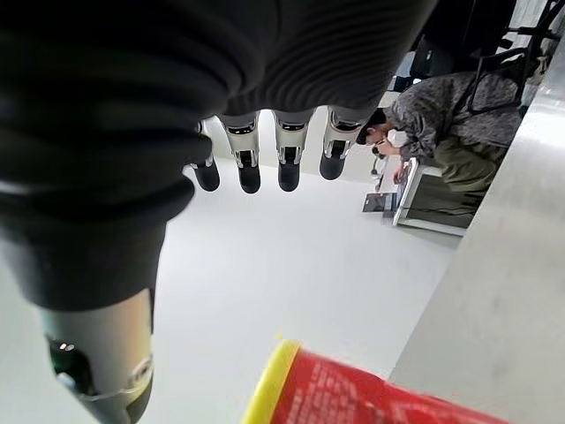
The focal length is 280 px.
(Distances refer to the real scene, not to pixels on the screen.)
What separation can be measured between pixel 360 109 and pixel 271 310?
113.1 cm

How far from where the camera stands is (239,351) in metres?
1.01

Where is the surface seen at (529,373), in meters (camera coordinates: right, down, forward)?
(0.235, 0.132, 0.247)

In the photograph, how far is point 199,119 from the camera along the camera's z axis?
0.06 meters

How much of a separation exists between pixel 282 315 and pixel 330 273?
1.089 feet

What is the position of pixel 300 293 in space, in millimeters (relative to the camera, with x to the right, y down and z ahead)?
(139, 297, 1222)

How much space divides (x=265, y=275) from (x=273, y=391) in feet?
3.98

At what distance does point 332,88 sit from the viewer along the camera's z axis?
7.2 cm

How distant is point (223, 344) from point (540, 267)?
96.3 centimetres

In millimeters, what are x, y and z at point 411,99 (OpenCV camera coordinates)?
(651, -578, 1270)

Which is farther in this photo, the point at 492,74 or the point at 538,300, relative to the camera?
the point at 492,74

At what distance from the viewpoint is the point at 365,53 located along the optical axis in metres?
0.06

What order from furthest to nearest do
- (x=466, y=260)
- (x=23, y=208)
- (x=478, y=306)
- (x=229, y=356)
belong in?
(x=229, y=356)
(x=466, y=260)
(x=478, y=306)
(x=23, y=208)

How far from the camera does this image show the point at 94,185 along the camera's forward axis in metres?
0.04

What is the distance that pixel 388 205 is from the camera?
1759mm

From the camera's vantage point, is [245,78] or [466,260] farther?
[466,260]

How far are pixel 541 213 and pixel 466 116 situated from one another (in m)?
1.18

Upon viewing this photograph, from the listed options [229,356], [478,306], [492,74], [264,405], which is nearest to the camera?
[264,405]

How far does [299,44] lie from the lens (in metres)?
0.06

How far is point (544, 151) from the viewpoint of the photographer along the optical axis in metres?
0.32

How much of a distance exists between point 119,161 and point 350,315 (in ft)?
3.96

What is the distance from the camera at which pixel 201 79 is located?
2.03 inches
